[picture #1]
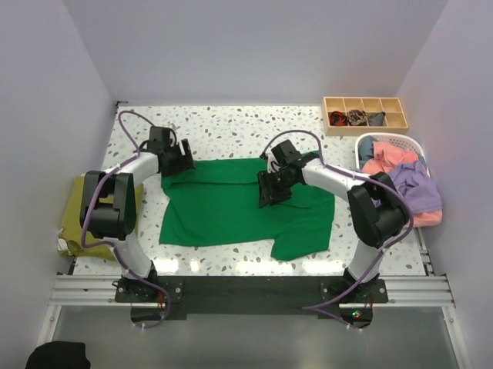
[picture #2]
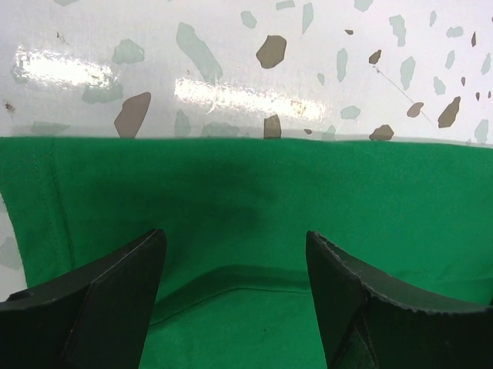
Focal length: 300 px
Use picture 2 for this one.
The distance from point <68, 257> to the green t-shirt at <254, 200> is 101 mm.
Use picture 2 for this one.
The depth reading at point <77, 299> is 72 mm.
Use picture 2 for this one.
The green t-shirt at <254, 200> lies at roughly 174 mm from the camera.
